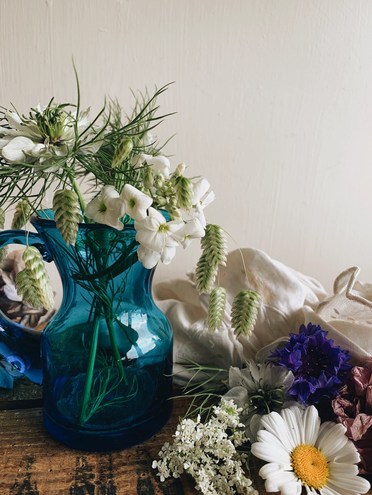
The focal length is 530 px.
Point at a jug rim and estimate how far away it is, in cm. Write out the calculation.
Pixel: (81, 225)
Edges: (31, 220), (134, 229)
Size in pixels = √((134 − 31)² + (229 − 220)²) = 103 px
Actual size ≈ 5.0 cm
Depth = focal length × actual size ÷ size in pixels = 530 × 5.0 ÷ 103 = 25.7 cm
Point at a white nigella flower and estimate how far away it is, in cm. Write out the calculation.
Pixel: (258, 392)
Edges: (245, 433), (274, 365)
Size in pixels = √((274 − 245)² + (433 − 365)²) = 74 px
Actual size ≈ 4.1 cm
Depth = focal length × actual size ÷ size in pixels = 530 × 4.1 ÷ 74 = 29.4 cm
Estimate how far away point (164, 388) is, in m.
0.302
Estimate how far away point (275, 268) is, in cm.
35.9
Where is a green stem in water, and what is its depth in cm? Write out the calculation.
Pixel: (89, 371)
Edges: (80, 426), (98, 311)
Size in pixels = √((98 − 80)² + (426 − 311)²) = 116 px
Actual size ≈ 5.9 cm
Depth = focal length × actual size ÷ size in pixels = 530 × 5.9 ÷ 116 = 27.0 cm
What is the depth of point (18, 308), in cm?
38.8
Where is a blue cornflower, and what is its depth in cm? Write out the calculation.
Pixel: (313, 363)
Edges: (300, 327), (329, 396)
Size in pixels = √((329 − 300)² + (396 − 327)²) = 75 px
Actual size ≈ 4.0 cm
Depth = focal length × actual size ÷ size in pixels = 530 × 4.0 ÷ 75 = 28.3 cm
